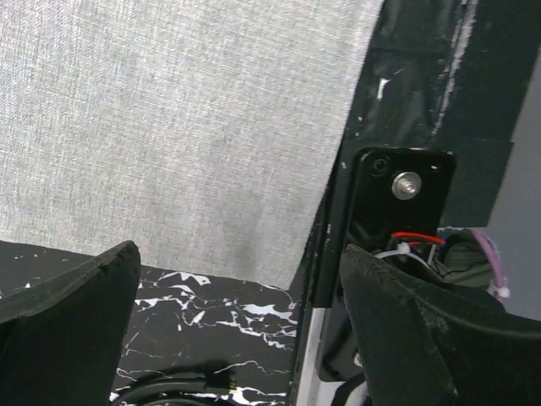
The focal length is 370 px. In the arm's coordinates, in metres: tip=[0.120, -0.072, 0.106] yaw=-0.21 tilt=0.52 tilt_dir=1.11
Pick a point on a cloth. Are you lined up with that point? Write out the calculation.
Cloth: at (107, 122)
Going straight down, the gripper lands at: (220, 182)
Gap right in the picture: about -0.066 m
Gap up in the picture: about 0.039 m
Picture right, in the arm's axes = (cos(yaw), sin(yaw)) = (cos(-0.21), sin(-0.21)) = (0.978, -0.208)
Picture up, in the arm's axes = (-sin(yaw), cos(yaw)) = (0.208, 0.978)
Move = gap right * picture right + gap up * picture up = -0.066 * (0.978, -0.208) + 0.039 * (0.208, 0.978) = (-0.056, 0.052) m
Goal = tip + move = (0.120, -0.072) + (-0.056, 0.052) = (0.064, -0.020) m
Distance to move = sqrt((-0.056)^2 + 0.052^2) = 0.076 m
Lined up (within 0.02 m)? 0.076 >= 0.02, so no
